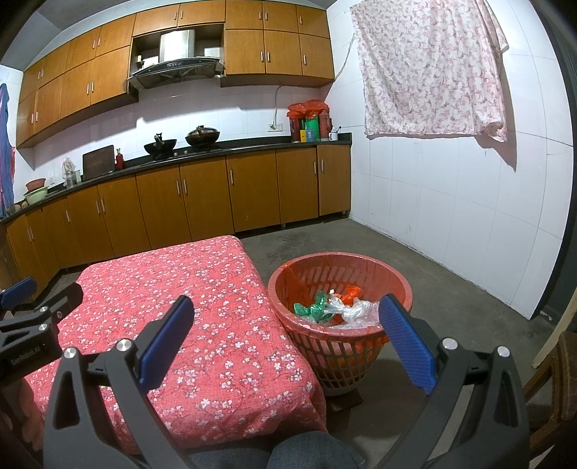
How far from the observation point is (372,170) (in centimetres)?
176.3

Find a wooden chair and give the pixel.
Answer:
(566, 380)

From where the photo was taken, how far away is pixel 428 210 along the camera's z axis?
1306 mm

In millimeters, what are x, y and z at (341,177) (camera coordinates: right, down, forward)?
(501, -539, 2036)

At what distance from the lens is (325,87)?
6.724 feet

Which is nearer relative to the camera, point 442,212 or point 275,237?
point 442,212

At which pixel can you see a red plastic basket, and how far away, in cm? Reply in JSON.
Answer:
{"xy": [288, 278], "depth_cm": 47.6}

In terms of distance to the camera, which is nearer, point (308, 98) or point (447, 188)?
point (447, 188)

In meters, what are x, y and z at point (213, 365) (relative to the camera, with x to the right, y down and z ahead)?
(-0.099, 0.172, 0.248)

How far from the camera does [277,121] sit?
85.64 inches

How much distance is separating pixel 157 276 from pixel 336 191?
184.6 centimetres

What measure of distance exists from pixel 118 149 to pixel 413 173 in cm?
258.8

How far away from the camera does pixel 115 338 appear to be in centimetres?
26.8

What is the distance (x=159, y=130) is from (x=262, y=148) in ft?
3.626

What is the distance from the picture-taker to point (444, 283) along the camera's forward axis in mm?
1082

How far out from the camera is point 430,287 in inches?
42.33

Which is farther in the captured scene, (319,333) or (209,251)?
(209,251)

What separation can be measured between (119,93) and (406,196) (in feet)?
8.189

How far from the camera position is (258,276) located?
47.3cm

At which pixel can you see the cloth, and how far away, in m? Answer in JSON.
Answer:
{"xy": [160, 282], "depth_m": 0.442}
